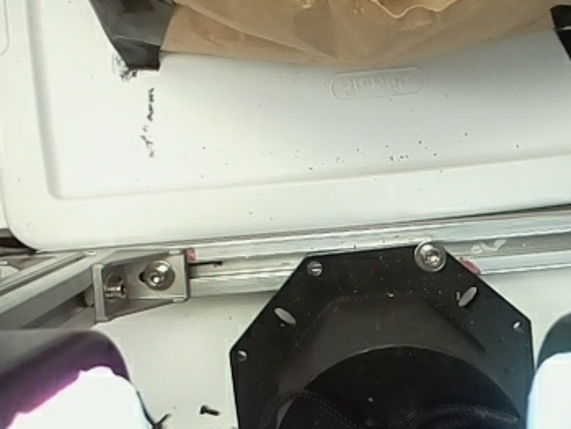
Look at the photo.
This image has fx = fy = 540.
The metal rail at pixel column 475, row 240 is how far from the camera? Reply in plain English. About 28.2 centimetres.
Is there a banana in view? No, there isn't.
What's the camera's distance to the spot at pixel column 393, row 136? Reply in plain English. Somewhere near 28.1 centimetres.
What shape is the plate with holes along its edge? It looks roughly octagonal.
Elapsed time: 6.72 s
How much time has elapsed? 6.72 s
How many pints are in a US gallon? 8 pints
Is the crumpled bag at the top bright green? No, it's brown.
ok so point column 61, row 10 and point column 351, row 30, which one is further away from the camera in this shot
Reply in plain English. Point column 61, row 10 is more distant.
